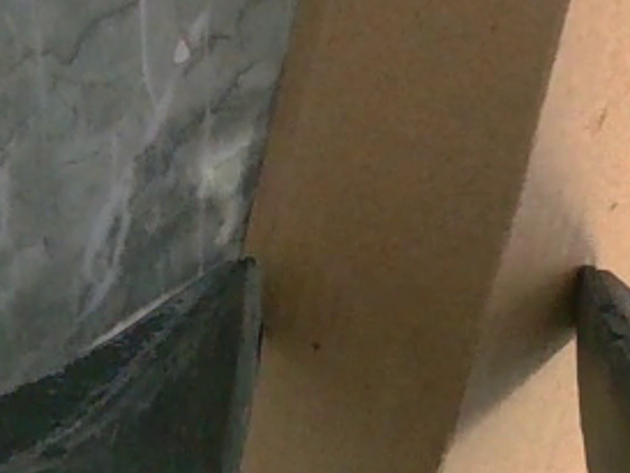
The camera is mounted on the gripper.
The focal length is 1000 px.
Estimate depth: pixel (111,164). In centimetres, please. 14.3 cm
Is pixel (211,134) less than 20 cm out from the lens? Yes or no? yes
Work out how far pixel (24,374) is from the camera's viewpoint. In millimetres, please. 147 mm
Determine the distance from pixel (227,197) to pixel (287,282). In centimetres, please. 1.7 cm
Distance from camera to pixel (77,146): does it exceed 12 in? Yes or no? no
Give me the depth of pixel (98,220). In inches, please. 5.7 in
